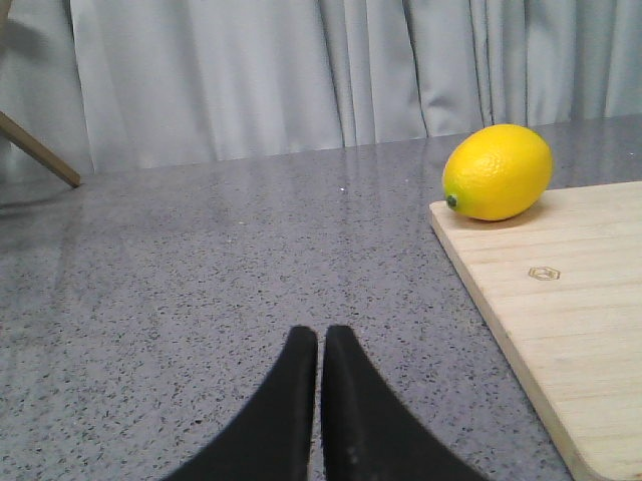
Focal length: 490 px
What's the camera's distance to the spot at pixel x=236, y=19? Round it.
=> 69 centimetres
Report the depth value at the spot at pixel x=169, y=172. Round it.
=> 70 centimetres
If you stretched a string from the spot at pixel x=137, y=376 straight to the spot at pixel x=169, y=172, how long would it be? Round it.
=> 47 centimetres
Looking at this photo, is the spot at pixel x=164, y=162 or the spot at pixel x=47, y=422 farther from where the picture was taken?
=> The spot at pixel x=164, y=162
